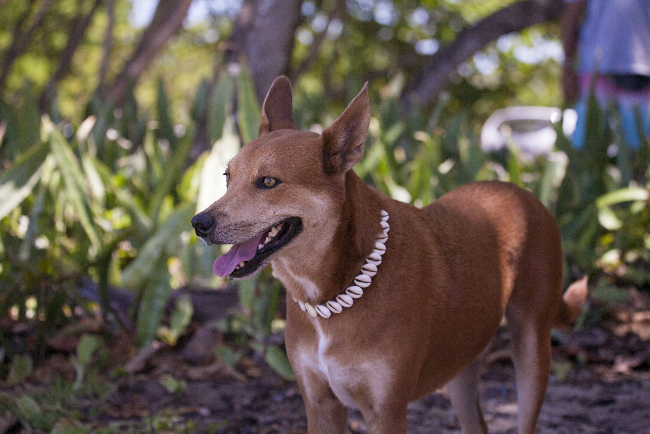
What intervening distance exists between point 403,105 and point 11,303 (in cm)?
693

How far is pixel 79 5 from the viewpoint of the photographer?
42.3 feet

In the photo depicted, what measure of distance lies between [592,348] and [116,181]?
3.65m

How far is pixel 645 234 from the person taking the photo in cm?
457

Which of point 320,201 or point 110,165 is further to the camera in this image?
point 110,165

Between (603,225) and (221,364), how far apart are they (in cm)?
299

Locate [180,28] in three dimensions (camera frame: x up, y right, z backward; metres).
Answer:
(2.94, -2.25, -9.15)

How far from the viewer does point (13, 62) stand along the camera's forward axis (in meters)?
9.91

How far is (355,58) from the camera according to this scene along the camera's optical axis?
48.6ft

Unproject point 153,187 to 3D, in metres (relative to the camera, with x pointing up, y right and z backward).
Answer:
(0.23, -1.37, -4.69)

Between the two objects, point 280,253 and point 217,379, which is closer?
point 280,253

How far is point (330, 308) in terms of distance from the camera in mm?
2043

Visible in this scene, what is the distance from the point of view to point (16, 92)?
732 centimetres

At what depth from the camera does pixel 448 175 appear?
4.83m

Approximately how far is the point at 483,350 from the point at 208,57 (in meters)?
19.2

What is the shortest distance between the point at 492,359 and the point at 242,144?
9.16 ft

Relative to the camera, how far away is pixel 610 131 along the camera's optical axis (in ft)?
16.2

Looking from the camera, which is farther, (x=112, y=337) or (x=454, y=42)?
(x=454, y=42)

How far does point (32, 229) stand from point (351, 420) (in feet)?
7.49

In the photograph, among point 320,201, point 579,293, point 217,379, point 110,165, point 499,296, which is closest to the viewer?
point 320,201

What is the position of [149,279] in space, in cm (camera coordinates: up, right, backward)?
(-38, -108, -361)

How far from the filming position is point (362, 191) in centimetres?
213

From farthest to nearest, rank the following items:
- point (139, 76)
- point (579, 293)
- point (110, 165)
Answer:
point (139, 76) → point (110, 165) → point (579, 293)
